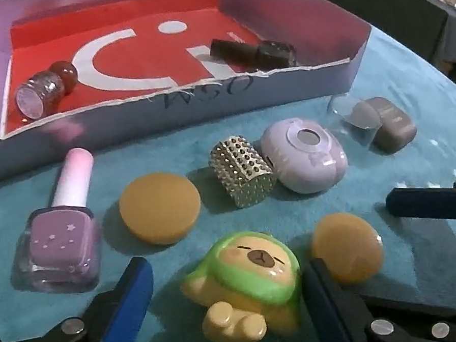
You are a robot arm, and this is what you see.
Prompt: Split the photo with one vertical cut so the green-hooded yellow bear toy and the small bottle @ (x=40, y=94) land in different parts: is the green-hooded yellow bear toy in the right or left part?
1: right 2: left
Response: 1: right

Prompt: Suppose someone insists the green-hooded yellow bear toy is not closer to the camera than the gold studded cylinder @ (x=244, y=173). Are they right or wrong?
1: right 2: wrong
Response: 2: wrong

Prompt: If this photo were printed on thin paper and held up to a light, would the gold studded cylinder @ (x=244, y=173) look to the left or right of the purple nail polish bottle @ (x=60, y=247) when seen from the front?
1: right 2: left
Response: 1: right

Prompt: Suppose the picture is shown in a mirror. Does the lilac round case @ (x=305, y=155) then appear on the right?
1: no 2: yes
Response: 1: no

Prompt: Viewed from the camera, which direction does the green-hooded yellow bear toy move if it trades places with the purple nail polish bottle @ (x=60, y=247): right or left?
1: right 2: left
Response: 2: left

